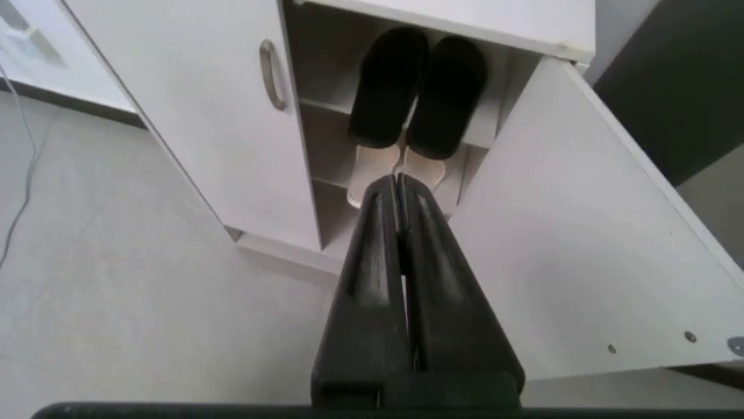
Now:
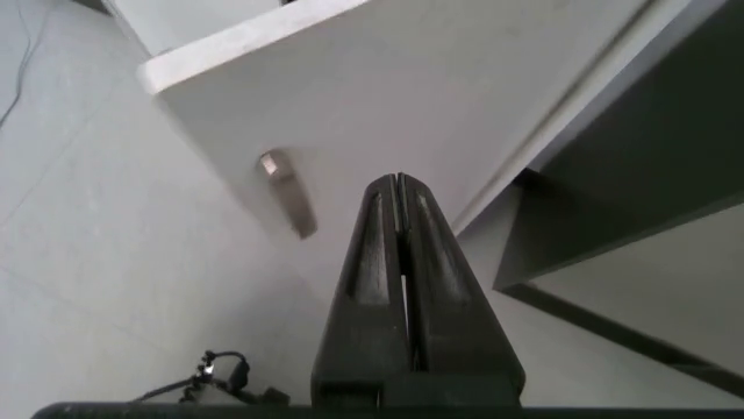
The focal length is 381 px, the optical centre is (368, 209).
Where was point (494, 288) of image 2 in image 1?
hidden
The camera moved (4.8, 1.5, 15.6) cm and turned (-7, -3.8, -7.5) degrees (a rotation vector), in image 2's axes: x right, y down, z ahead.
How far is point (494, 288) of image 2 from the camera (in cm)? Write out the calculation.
Same point in image 1: hidden, so can't triangulate
Depth by eye: about 100.3 cm
